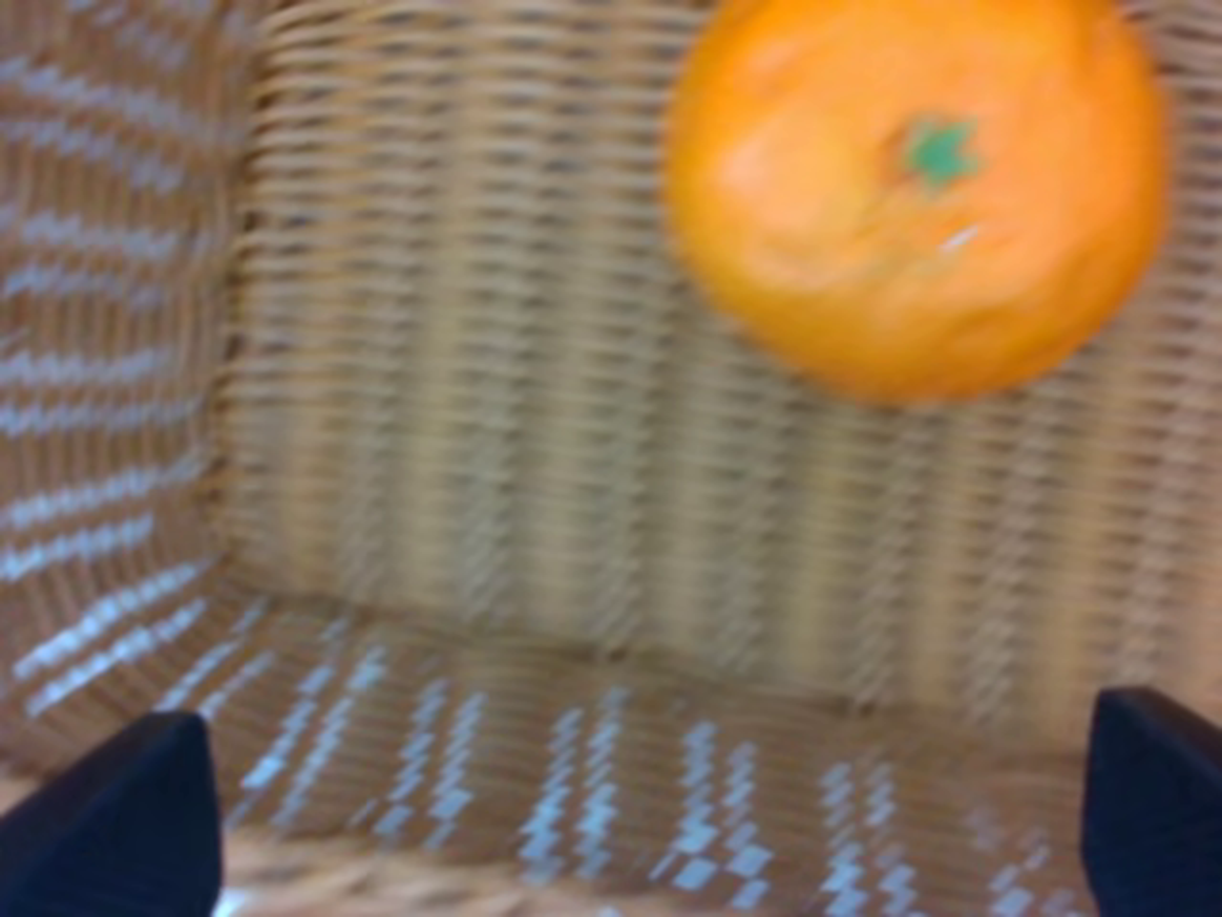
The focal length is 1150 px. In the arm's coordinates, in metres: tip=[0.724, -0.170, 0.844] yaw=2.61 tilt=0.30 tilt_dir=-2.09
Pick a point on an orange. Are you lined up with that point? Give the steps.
Orange: at (919, 190)
Going straight down, the gripper lands at: (633, 583)
Offset right in the picture ≈ 0.036 m
Offset up in the picture ≈ 0.064 m
Picture right, in the arm's axes = (cos(yaw), sin(yaw)) = (cos(2.61), sin(2.61)) = (-0.862, 0.507)
Picture up, in the arm's axes = (-sin(yaw), cos(yaw)) = (-0.507, -0.862)
Move = offset right × picture right + offset up × picture up = 0.036 × (-0.862, 0.507) + 0.064 × (-0.507, -0.862) = (-0.063, -0.037) m
Target = tip + move = (0.724, -0.170) + (-0.063, -0.037) = (0.661, -0.207) m
Length of the move = √((-0.063)² + (-0.037)²) = 0.073 m
Lined up (within 0.02 m)? 0.073 ≥ 0.02, so no
